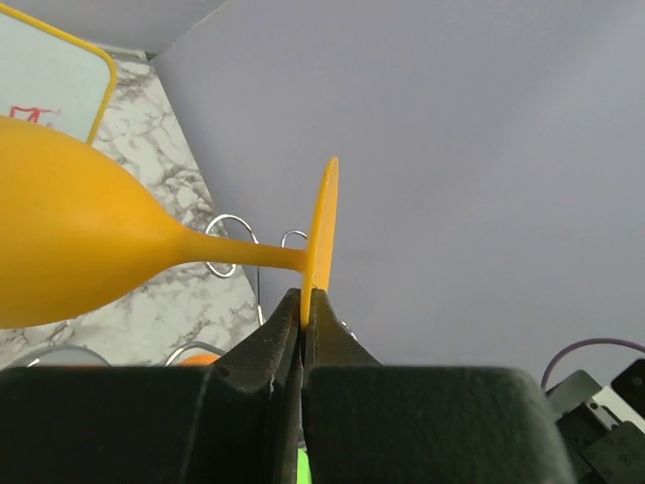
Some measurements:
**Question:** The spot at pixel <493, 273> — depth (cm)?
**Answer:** 70.0

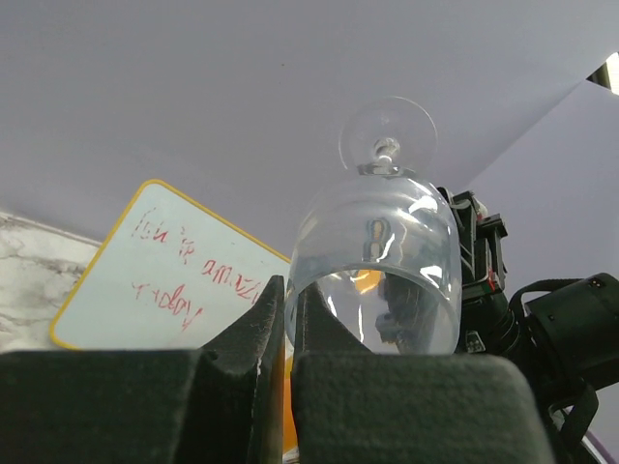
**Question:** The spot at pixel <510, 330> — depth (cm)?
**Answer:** 26.9

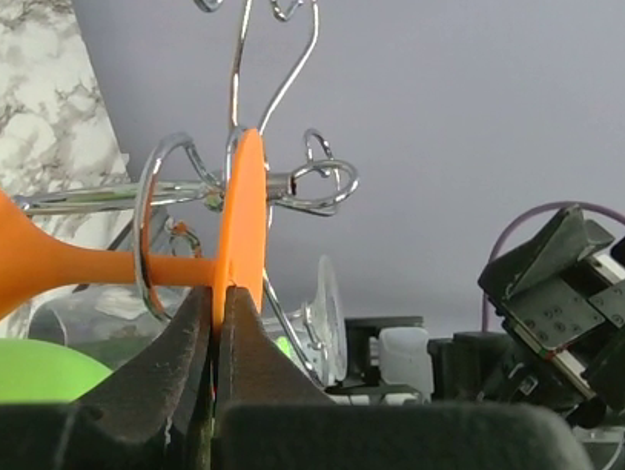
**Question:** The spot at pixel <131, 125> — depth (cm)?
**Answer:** 79.7

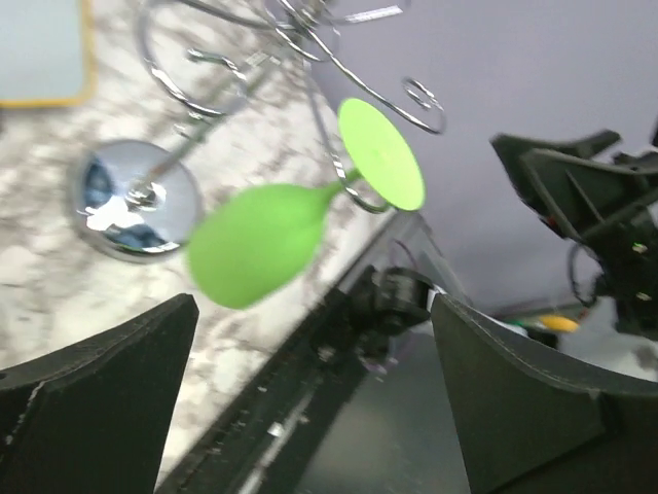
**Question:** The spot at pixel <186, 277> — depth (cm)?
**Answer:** 48.8

